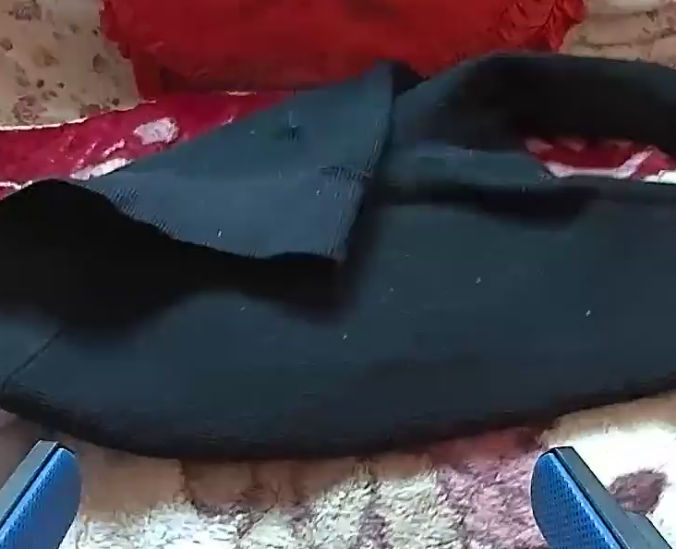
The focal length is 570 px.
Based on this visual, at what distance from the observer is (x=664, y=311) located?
0.205 metres

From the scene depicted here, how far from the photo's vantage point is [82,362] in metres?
0.201

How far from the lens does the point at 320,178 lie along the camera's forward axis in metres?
0.245

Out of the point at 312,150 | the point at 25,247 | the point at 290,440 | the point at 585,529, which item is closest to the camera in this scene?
the point at 585,529

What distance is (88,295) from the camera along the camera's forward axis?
0.744 feet

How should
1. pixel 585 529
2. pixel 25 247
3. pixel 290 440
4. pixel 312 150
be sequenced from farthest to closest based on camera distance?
pixel 312 150, pixel 25 247, pixel 290 440, pixel 585 529

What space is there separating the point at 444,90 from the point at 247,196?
0.122 m

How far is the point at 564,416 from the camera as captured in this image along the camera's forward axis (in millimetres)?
189

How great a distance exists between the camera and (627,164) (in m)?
0.294

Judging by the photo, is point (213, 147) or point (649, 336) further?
point (213, 147)

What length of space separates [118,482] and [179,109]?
0.872 feet

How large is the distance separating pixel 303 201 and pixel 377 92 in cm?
9.7

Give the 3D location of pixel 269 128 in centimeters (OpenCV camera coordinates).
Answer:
(-3.6, -7.7, 29.1)

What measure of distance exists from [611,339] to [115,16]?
17.04 inches

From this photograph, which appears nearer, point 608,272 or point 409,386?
point 409,386

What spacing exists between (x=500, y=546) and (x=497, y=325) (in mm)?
82

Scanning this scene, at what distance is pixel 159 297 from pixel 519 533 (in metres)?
0.168

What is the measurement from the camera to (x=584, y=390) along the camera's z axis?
0.188 meters

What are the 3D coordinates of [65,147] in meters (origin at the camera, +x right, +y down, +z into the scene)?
(-0.198, -0.095, 0.375)

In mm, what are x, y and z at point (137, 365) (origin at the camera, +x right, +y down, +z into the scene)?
(-76, 34, 205)

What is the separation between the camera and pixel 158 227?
0.229m

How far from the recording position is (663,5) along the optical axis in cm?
43.5

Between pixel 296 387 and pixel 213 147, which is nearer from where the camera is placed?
pixel 296 387
